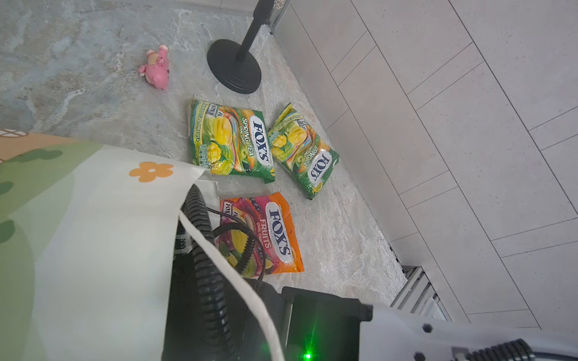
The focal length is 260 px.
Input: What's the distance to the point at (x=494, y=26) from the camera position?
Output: 47.2 centimeters
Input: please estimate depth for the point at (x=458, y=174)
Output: 55.6 centimeters
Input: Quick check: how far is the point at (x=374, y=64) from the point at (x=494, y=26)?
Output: 21.3 centimeters
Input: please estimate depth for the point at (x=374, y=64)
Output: 61.9 centimeters
